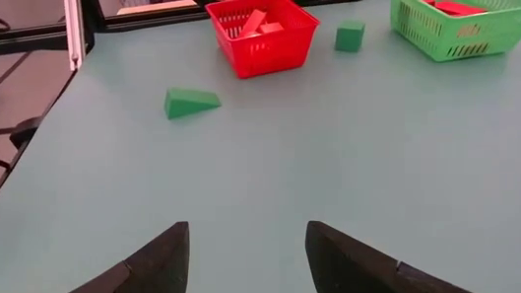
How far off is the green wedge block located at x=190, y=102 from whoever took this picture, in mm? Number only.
352
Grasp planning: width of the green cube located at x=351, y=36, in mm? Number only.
32
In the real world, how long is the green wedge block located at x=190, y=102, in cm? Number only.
6.0
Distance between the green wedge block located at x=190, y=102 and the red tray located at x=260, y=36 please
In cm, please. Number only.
11.1
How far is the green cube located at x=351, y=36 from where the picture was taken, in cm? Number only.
41.2
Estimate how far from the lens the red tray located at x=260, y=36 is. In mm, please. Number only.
362
